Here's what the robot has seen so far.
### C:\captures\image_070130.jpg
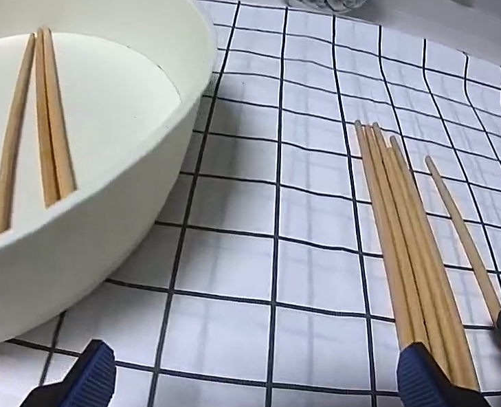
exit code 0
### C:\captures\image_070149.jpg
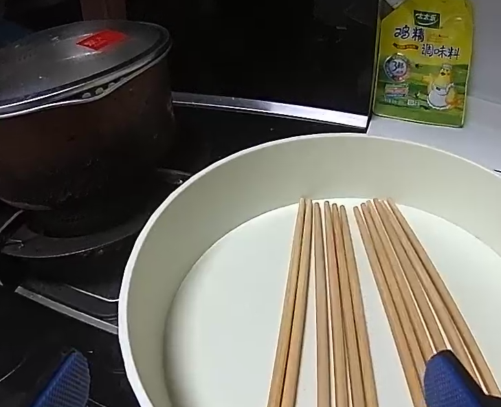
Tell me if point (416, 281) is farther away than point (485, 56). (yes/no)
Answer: No
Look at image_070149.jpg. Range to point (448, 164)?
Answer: 31.1 centimetres
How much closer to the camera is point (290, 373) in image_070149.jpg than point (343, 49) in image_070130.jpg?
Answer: 15.0 centimetres
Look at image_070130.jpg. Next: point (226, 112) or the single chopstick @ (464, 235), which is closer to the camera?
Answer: The single chopstick @ (464, 235)
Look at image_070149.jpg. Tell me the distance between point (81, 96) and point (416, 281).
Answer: 26.0 centimetres
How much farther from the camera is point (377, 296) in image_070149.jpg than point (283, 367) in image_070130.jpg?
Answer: 10.0 centimetres
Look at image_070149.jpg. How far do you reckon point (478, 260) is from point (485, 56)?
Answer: 34.2 centimetres
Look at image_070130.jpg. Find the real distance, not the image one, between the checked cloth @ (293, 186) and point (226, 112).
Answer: 8.0 centimetres
